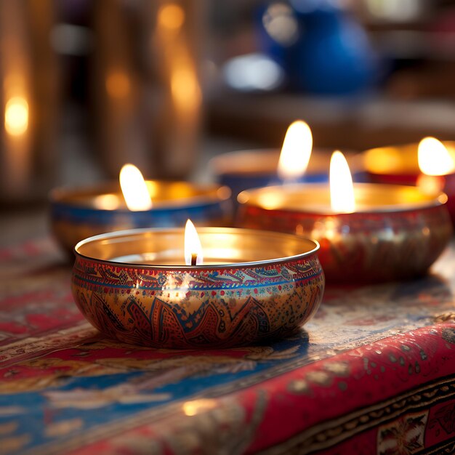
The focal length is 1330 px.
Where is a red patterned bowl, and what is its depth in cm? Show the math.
Location: (196, 293)
Edges: (72, 286), (323, 286)
Apparent span = 323 - 72 = 251 px
Actual span ≈ 9.4 cm
Depth = focal length × actual span / apparent span = 1330 × 9.4 / 251 = 49.8 cm
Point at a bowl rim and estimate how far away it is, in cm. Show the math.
Location: (195, 267)
Edges: (73, 250), (317, 250)
Apparent span = 317 - 73 = 244 px
Actual span ≈ 9.3 cm
Depth = focal length × actual span / apparent span = 1330 × 9.3 / 244 = 50.7 cm
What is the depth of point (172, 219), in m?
0.667
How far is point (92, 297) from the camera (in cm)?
50.8
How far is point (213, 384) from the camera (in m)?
0.468
